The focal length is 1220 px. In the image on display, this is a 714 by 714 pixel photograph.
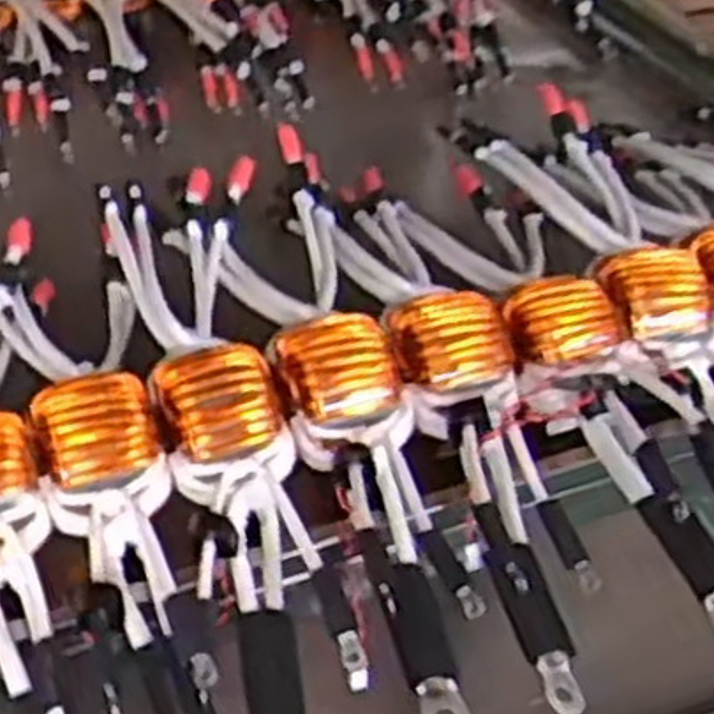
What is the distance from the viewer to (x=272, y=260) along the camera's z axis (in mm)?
896

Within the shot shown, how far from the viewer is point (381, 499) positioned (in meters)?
0.680

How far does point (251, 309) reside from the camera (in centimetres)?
76.2

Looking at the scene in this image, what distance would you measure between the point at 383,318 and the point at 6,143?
0.413 meters

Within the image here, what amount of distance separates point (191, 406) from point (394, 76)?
20.33 inches

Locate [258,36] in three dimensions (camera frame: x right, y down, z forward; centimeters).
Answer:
(-8.6, -27.7, 106.5)

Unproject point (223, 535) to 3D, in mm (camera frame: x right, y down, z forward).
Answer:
(-69, 91, 620)

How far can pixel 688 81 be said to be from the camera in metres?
1.079

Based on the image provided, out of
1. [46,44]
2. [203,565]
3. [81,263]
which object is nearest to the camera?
[203,565]

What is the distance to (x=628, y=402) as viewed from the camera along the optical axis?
702 millimetres

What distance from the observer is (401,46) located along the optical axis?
3.518 ft

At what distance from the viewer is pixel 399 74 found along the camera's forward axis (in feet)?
3.543

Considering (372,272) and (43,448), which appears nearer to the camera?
(43,448)

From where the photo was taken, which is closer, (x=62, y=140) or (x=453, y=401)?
(x=453, y=401)

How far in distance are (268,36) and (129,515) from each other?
0.561 meters

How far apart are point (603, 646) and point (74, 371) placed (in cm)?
71.0

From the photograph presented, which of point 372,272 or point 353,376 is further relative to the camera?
point 372,272

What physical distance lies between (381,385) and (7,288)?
25.4 cm

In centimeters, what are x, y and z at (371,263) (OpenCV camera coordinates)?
(0.9, -6.0, 79.7)

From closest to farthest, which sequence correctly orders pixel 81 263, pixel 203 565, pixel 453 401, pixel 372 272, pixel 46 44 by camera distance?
pixel 203 565, pixel 453 401, pixel 372 272, pixel 81 263, pixel 46 44

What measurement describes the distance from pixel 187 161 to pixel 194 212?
0.120 m

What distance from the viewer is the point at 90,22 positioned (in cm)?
109.0

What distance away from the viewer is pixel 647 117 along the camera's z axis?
1075 mm
